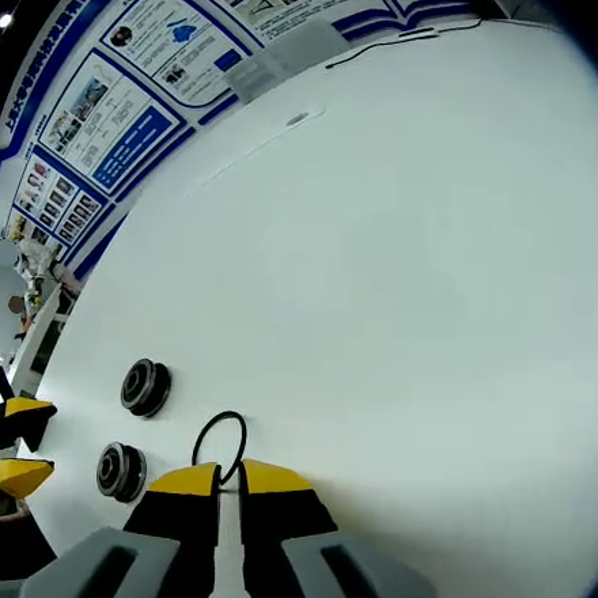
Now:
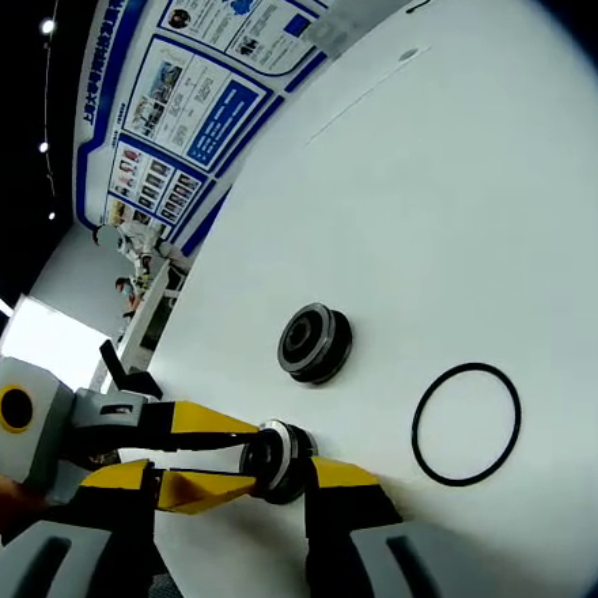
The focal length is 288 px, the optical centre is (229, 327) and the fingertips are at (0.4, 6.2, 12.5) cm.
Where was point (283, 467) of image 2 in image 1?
[121, 475]
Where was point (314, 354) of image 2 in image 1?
[140, 396]
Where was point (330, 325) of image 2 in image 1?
[152, 376]
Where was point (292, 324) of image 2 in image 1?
[129, 373]
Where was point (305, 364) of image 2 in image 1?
[134, 403]
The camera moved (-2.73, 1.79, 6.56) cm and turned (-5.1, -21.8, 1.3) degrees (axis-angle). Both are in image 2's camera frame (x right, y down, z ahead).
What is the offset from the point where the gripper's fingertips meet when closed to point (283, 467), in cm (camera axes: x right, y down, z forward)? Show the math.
Same point in image 1: (121, 475)
Lens distortion: too large to triangulate
Depth ≈ 11.7 cm
Right of the camera ≈ 2.4 cm
Down from the camera ≈ 6.3 cm
From the fingertips = (right, down, depth) − fingertips = (2.4, 6.3, 11.7) − (0.4, 6.2, 12.5) = (2.0, 0.1, -0.8) cm
Would the fingertips close on that exact spot? maybe
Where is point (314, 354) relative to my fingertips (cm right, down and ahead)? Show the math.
Same point in image 1: (140, 396)
Lens distortion: too large to triangulate
Depth ≈ 13.6 cm
Right of the camera = (x − centre x) × depth ÷ focal length = (314 − 229) × 13.6 ÷ 288 = 4.0 cm
Down from the camera = (y − centre y) × depth ÷ focal length = (354 − 327) × 13.6 ÷ 288 = 1.3 cm
From the fingertips = (right, down, depth) − fingertips = (4.0, 1.3, 13.6) − (0.4, 6.2, 12.5) = (3.6, -4.9, 1.1) cm
Would the fingertips close on that exact spot? no
